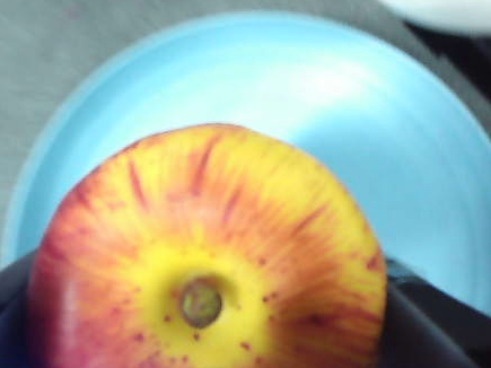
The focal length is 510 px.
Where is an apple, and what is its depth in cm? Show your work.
Position in the image: (211, 251)
Endpoints: (32, 270), (385, 270)
Size in the image = 385 − 32 = 353 px
Physical size ≈ 6.6 cm
Distance from the camera = focal length × physical size ÷ size in the image = 510 × 6.6 ÷ 353 = 9.5 cm
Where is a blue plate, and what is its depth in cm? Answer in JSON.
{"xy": [308, 81], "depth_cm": 22.5}
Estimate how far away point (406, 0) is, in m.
0.146
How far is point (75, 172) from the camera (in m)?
0.220
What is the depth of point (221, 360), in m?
0.086
